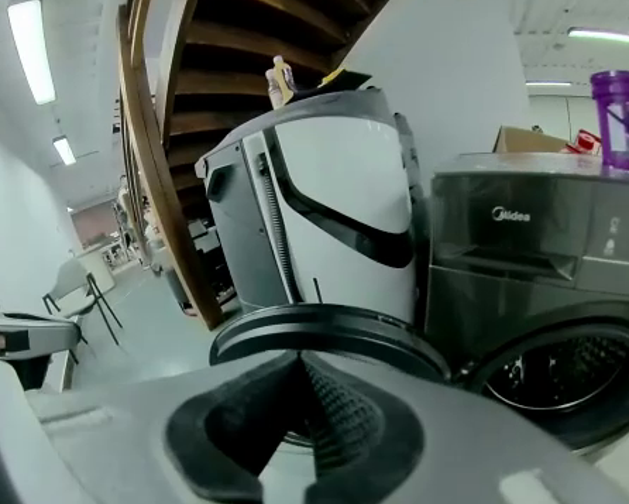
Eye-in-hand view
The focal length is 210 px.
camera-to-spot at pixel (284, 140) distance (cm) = 48
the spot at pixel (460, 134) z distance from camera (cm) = 116
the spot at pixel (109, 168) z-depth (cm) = 289
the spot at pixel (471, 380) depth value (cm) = 30
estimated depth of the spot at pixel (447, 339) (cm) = 33
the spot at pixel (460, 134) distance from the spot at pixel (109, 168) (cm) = 524
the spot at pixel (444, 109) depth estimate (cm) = 114
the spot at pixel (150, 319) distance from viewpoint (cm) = 164
